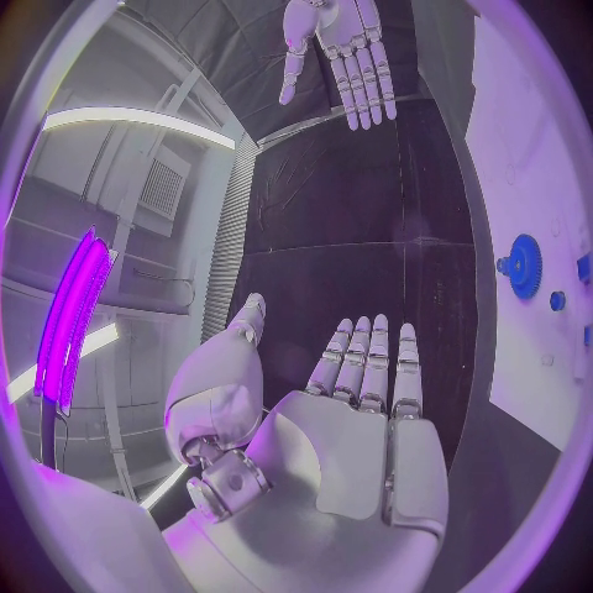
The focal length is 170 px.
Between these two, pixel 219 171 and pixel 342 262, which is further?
pixel 219 171

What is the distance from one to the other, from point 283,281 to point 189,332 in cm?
107.0

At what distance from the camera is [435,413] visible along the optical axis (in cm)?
48.4

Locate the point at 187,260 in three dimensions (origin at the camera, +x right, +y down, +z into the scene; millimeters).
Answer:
(-1155, -313, 1482)

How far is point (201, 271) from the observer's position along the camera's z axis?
1345mm

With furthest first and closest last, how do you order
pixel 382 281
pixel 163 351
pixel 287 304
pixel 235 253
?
pixel 163 351
pixel 235 253
pixel 287 304
pixel 382 281

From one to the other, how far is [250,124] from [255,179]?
379mm

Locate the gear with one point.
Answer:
(524, 264)

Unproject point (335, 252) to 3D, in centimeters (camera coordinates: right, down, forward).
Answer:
(17.0, -17.3, 77.5)

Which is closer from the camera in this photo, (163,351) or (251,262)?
(251,262)

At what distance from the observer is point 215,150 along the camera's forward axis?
165.3cm

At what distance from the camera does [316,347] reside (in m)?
0.763

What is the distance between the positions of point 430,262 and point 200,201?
2.064 m

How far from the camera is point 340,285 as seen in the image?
745mm

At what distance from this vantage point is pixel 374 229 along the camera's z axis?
2.254ft

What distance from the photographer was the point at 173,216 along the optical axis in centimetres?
146.1

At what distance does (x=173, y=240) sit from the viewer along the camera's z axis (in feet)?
4.986

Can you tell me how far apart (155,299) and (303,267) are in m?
1.617
